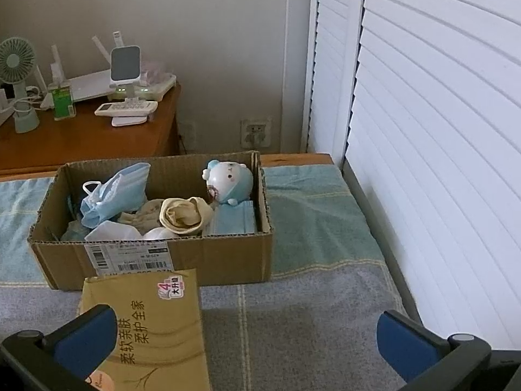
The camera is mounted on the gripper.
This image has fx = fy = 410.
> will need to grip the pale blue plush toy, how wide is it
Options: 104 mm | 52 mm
52 mm
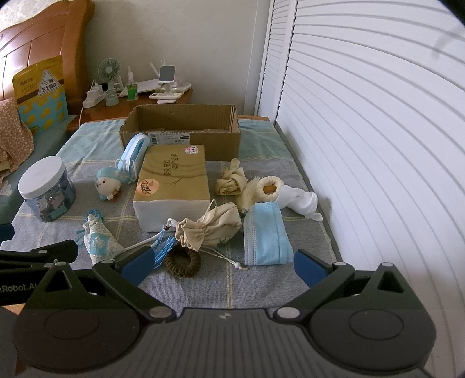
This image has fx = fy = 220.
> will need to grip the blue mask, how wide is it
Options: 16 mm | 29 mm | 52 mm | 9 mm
52 mm
